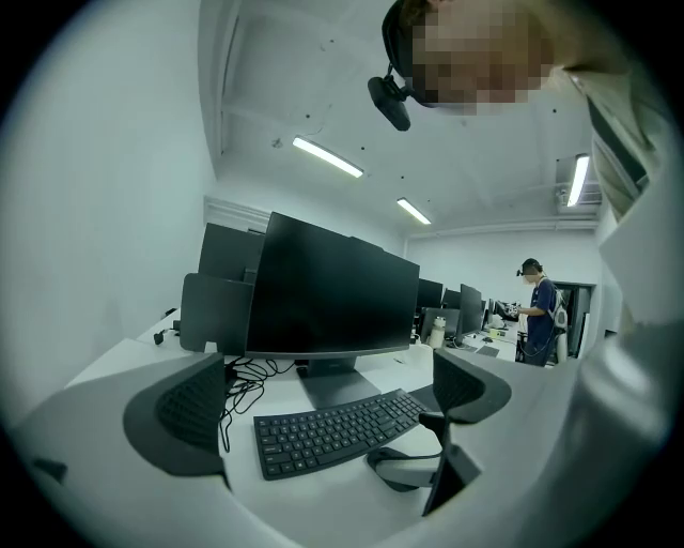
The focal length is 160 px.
Find which of the surface at (438, 260) and the surface at (487, 247) lies farther from the camera. Tell me briefly.
Probably the surface at (438, 260).

How much extra distance from the camera does the surface at (246, 188) have compared with the surface at (309, 423)? Tell me briefly.
Roughly 2.41m farther from the camera.

Work out how far the surface at (336, 250) is from the camera's viewpoint. Tell me briefly.
The surface at (336, 250) sits about 0.40m away.

Depth to the surface at (224, 204), please. Tell me briefly.
Approximately 2.36m.

Report the depth value at the surface at (276, 206). Tell me briefly.
Approximately 2.98m.

So how far is the surface at (336, 250) from the surface at (487, 247)? Tell me briefly.
About 4.46m apart.

